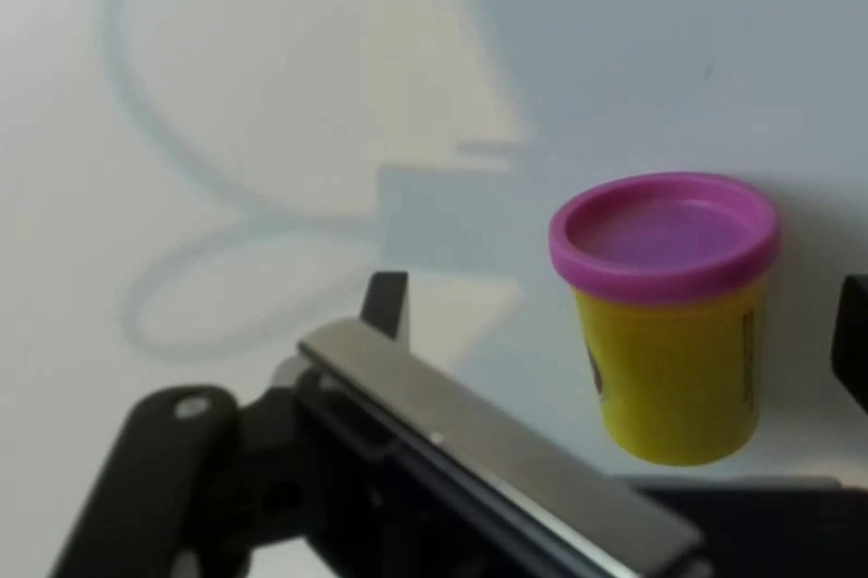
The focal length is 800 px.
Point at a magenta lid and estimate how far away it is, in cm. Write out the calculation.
Pixel: (662, 238)
Edges: (550, 246), (779, 230)
Size in the image = √((779 − 550)² + (246 − 230)²) = 230 px
Real size ≈ 4.7 cm
Depth = focal length × real size ÷ size in the image = 800 × 4.7 ÷ 230 = 16.3 cm
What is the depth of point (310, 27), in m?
0.22
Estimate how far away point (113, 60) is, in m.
0.23
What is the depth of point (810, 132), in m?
0.19
